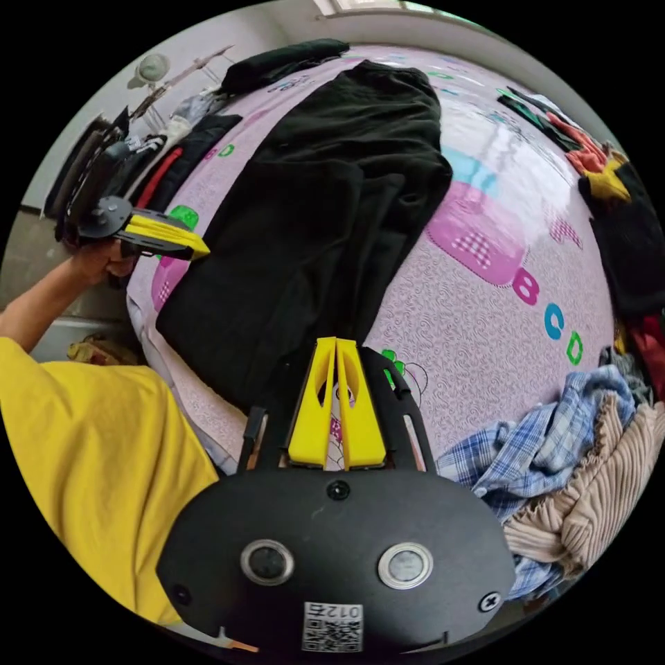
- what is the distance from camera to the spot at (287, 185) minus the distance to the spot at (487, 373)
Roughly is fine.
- 3 cm
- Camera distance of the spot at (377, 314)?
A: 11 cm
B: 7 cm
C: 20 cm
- C
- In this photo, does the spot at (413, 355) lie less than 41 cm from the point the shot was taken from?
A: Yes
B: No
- A
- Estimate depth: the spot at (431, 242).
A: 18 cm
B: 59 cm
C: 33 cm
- A
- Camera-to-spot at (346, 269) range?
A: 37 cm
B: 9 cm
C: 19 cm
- C
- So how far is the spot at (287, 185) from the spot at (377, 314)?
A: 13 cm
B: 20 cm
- B
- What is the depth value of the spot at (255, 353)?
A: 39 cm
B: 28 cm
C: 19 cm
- C
